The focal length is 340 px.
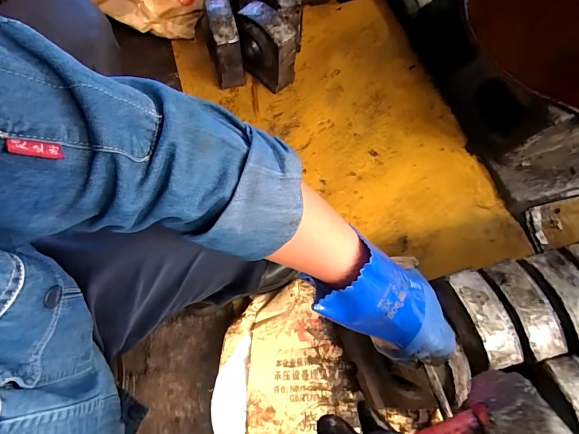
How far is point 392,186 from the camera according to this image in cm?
86.8

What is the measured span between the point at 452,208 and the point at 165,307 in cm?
69.7

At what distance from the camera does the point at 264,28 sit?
2.660ft

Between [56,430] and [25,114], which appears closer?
[25,114]

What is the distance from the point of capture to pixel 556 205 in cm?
83.3

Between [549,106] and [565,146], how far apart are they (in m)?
0.223

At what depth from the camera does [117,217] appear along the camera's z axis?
7.88 inches

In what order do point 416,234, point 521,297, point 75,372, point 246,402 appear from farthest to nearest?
point 416,234 > point 246,402 > point 521,297 > point 75,372

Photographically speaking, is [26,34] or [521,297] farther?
[521,297]

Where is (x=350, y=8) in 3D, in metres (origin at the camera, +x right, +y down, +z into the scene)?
(0.185, -0.647, 1.075)

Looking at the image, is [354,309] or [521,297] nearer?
[354,309]

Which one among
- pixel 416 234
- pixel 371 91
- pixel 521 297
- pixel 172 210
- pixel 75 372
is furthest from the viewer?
pixel 371 91

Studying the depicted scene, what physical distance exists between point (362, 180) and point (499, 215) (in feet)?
1.022

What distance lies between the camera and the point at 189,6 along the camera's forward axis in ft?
3.551

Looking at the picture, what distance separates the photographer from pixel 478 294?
0.600m

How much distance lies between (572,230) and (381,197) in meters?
0.407

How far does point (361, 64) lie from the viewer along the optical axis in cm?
99.0

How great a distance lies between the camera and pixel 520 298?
0.598 meters

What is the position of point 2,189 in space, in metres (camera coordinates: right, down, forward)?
(-0.146, -0.014, 0.161)

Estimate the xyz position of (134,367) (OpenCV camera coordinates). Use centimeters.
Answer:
(-33.0, 31.8, 70.8)

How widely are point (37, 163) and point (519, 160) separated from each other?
0.923 meters

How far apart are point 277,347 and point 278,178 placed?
532 mm

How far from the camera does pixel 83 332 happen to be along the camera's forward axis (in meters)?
0.287
